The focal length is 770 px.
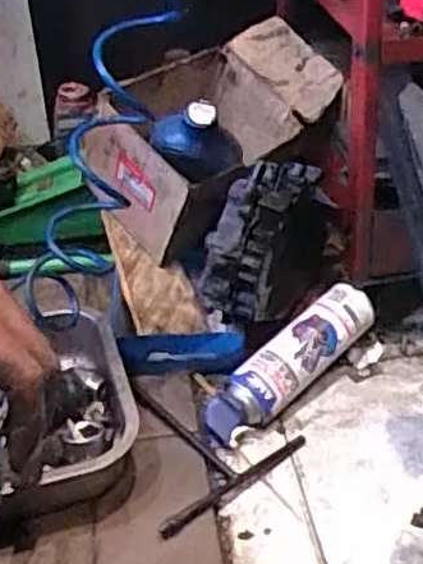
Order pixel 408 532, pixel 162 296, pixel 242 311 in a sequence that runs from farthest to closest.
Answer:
pixel 162 296 > pixel 242 311 > pixel 408 532

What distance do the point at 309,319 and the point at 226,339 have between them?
100 millimetres

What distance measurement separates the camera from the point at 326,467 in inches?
32.53

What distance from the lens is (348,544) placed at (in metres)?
0.75

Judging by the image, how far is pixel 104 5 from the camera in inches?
45.27

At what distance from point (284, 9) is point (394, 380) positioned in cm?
54.6

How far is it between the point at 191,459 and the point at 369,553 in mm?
203

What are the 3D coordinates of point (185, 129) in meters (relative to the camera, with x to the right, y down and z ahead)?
(-0.030, -0.176, 0.890)

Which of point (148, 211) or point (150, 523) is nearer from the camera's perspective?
point (150, 523)

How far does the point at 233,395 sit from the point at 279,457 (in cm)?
8.1

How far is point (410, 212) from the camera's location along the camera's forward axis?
1.394 ft

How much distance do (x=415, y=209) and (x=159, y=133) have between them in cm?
53.0

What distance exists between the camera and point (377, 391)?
2.974 ft

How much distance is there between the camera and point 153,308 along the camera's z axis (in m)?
0.96

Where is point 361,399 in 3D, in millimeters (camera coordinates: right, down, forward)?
(173, 135, 901)

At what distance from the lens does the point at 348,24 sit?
898mm

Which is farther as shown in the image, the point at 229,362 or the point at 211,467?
the point at 229,362

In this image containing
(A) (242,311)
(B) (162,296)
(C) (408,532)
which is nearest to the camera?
(C) (408,532)

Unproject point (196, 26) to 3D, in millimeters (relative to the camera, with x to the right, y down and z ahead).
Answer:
(-26, -425, 1268)

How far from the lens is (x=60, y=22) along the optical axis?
1.19 m

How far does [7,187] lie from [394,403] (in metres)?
0.61

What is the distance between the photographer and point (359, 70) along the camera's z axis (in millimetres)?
765

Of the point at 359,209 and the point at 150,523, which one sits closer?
the point at 150,523
